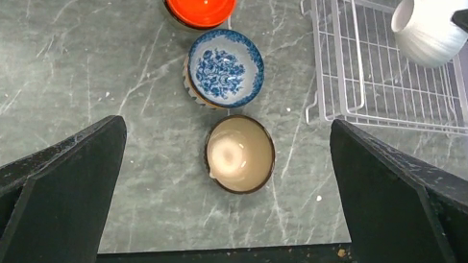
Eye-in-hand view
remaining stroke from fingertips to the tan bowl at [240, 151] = 0.211 meters.
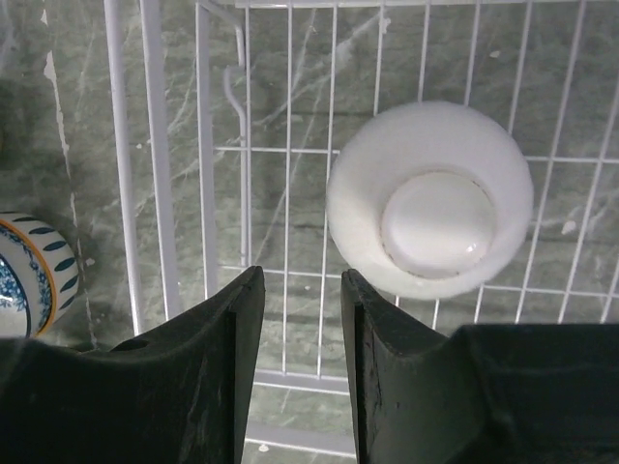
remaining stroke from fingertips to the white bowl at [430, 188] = 0.045 meters.
